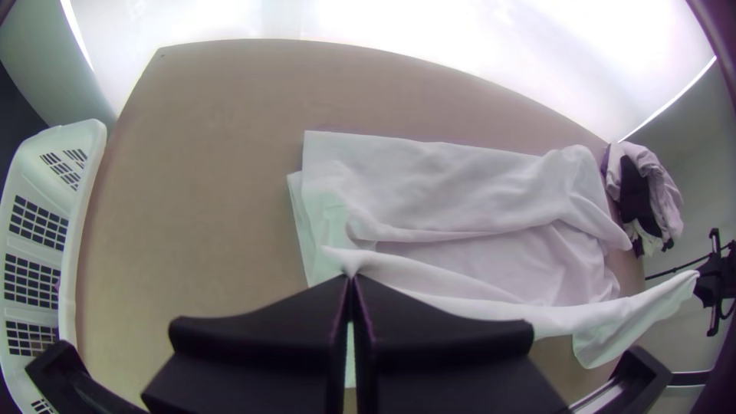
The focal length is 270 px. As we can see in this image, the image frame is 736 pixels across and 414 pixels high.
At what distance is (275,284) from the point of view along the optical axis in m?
0.23

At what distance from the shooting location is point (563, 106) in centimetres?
51.4

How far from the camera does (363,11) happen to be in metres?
0.40

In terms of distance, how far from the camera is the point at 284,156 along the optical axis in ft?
0.89

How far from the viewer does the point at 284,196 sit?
0.26 meters

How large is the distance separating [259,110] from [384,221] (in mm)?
193

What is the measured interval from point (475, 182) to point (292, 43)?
328mm

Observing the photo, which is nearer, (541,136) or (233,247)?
(233,247)

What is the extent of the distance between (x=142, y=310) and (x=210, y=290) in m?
0.08

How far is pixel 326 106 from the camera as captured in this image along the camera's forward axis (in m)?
0.30

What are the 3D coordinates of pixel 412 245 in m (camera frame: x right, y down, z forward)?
(0.062, 0.034, 0.258)

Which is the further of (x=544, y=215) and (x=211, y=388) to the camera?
(x=544, y=215)

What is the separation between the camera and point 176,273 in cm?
21.0

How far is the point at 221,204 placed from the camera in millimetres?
241

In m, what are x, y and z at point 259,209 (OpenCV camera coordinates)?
(-0.088, -0.002, 0.247)

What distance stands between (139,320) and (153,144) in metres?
0.20

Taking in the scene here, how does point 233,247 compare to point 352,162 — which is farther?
point 352,162

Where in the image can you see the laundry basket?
(83,195)
